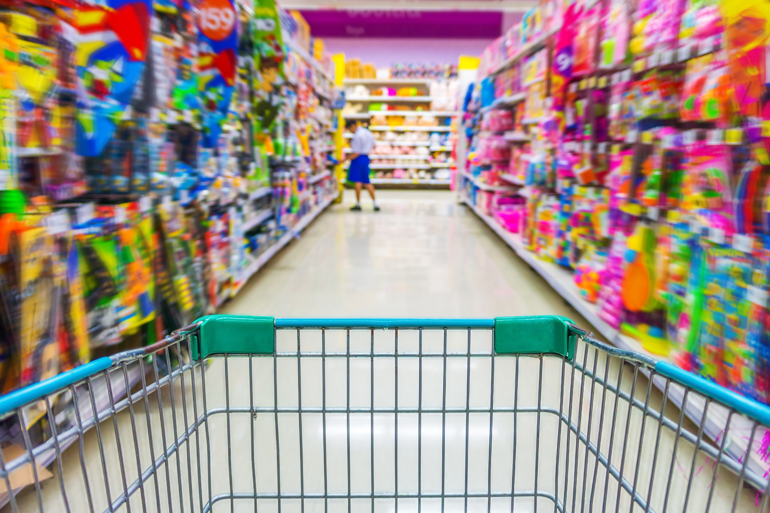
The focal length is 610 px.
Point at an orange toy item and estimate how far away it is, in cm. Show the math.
Location: (640, 271)
Edges: (637, 311), (643, 224)
Apparent size = √((643 − 637)² + (311 − 224)²) = 87 px
Actual size ≈ 38.0 cm
Distance from the camera = focal length × actual size / apparent size = 610 × 38.0 / 87 = 266.4 cm
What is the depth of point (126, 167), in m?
2.298
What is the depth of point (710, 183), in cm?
219.9
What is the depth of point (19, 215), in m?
1.828
